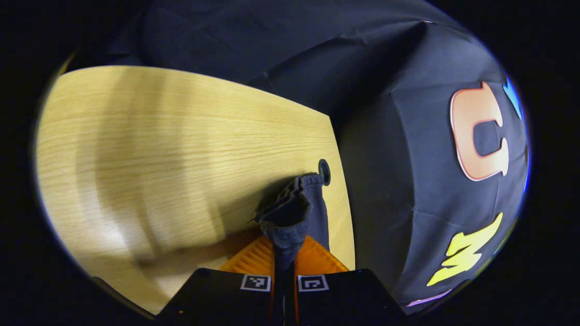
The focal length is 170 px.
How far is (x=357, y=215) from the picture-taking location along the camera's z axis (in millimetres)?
430

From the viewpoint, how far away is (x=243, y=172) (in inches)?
5.85

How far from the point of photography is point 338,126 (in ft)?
1.428

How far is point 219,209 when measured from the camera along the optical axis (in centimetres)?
11.9

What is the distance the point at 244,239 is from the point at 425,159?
0.424 metres

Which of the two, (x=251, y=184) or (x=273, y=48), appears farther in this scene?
(x=273, y=48)

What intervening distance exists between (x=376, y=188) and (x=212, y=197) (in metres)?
0.401

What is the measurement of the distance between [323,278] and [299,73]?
526 millimetres

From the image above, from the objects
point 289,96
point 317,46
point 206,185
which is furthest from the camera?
point 289,96

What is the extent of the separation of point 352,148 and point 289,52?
0.356 meters

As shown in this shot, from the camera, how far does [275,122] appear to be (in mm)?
209

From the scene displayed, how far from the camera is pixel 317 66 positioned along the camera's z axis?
403 millimetres

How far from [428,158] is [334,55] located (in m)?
0.400

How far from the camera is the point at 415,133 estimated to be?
0.316 meters

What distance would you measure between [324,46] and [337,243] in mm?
577

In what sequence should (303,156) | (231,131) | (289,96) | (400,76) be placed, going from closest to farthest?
(231,131)
(303,156)
(400,76)
(289,96)

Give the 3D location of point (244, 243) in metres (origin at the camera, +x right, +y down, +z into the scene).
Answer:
(-0.041, 0.082, 0.129)

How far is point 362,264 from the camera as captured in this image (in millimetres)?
422

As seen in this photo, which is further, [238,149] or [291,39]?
[291,39]

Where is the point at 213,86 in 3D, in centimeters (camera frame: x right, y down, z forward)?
(-7.4, -8.4, 13.3)

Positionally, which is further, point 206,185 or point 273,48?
point 273,48

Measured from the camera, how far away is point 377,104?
0.359m

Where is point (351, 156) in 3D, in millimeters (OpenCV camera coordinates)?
(167, -22, 424)
